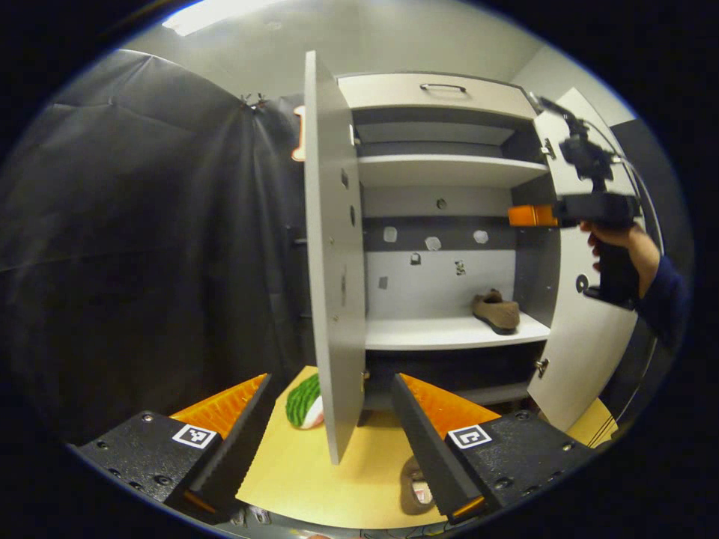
What's the distance to point (x=410, y=430) from the camera position?

10 cm

How far does the camera sit from point (x=221, y=267)?

66 cm

depth of point (x=287, y=418)

65 cm

Say how far point (x=410, y=430) is from point (x=240, y=359).

77 cm

How far is point (x=192, y=157) from me, looking through this camera?

51 cm

Which of point (x=214, y=337) and point (x=240, y=359) is the camera farther from?

point (x=240, y=359)

